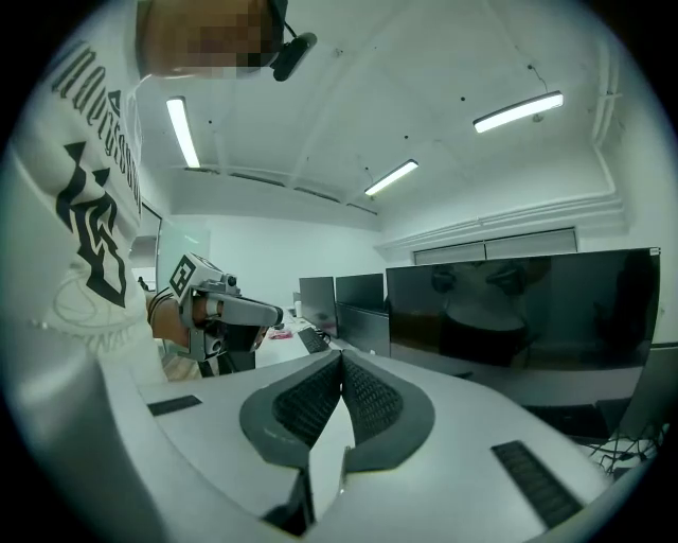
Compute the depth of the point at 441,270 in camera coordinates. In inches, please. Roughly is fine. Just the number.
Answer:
13
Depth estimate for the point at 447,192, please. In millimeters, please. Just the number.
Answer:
2858
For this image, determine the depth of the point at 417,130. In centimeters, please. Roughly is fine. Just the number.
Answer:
198
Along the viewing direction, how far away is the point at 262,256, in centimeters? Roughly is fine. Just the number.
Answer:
301
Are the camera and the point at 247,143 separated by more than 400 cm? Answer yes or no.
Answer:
No.
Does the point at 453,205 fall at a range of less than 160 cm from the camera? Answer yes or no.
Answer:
No.
